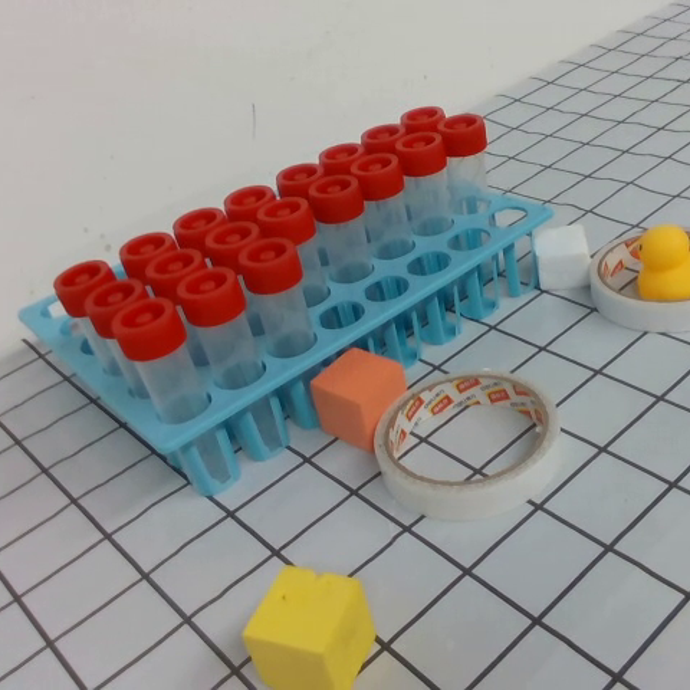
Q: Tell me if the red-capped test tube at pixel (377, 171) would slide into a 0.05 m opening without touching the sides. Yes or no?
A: yes
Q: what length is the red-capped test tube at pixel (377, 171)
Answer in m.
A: 0.061 m
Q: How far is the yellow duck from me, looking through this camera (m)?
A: 0.504 m
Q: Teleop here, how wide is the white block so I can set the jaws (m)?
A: 0.033 m
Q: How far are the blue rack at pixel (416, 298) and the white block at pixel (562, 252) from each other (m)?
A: 0.114 m
